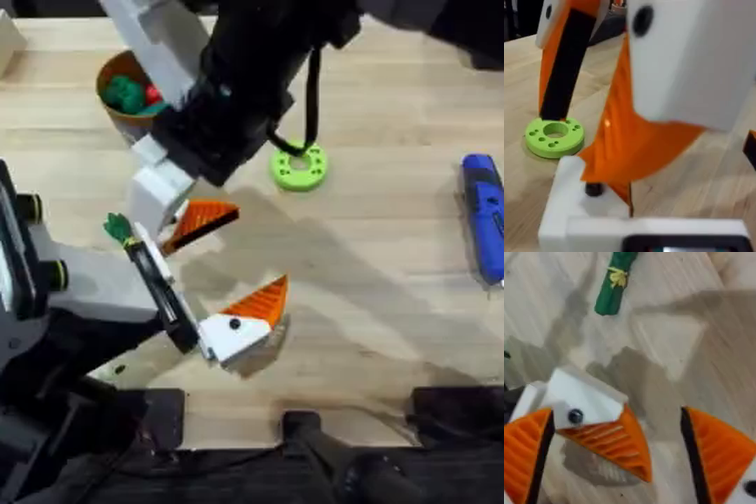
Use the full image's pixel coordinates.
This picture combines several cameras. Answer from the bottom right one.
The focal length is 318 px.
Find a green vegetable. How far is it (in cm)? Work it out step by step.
Pixel: (615, 283)
Edge pixels: (604, 278), (627, 286)
Size in the image = √((627 - 604)² + (286 - 278)²) = 24 px
True size ≈ 2.6 cm
Depth = focal length · true size / size in the image = 318 · 2.6 / 24 = 34.5 cm
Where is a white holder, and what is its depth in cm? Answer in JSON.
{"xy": [581, 400], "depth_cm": 20.7}
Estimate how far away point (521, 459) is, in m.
0.14
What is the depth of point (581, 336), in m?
0.38
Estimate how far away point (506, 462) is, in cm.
13.2
